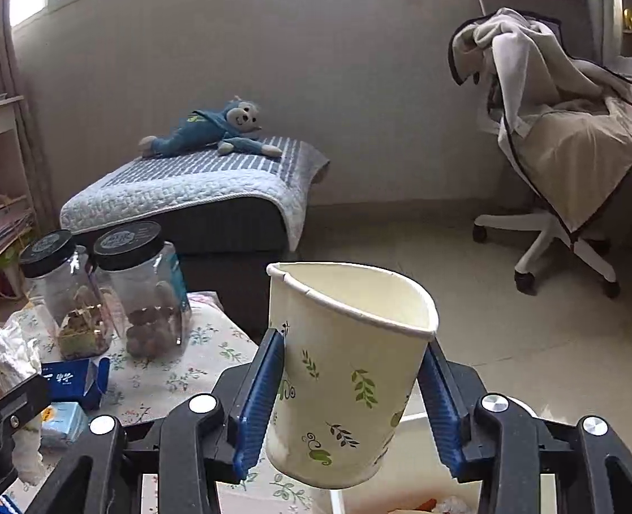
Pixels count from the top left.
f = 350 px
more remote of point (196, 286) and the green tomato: no green tomato in view
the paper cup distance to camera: 10.0 centimetres
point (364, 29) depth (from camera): 100.1 centimetres
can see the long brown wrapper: no
